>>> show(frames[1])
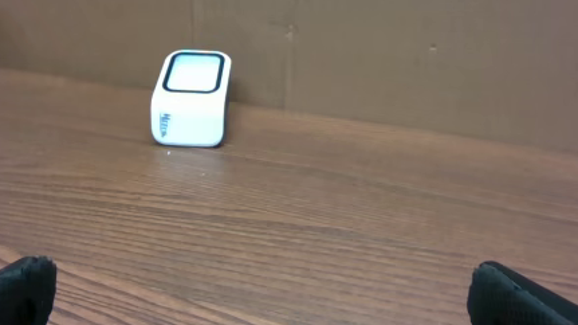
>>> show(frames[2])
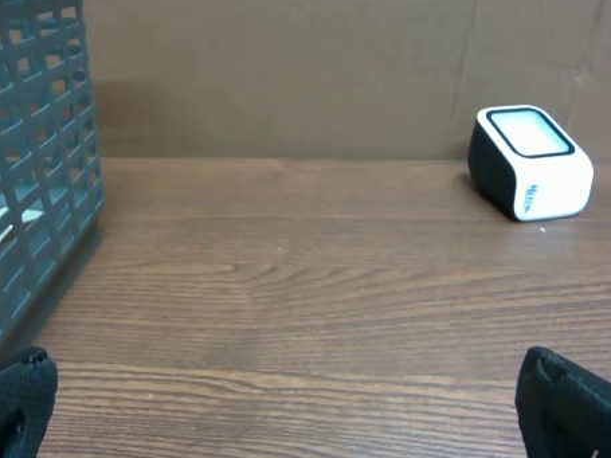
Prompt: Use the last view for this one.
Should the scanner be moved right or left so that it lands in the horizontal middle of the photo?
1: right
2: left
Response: 2: left

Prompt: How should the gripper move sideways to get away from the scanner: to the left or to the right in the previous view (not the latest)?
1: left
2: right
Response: 2: right

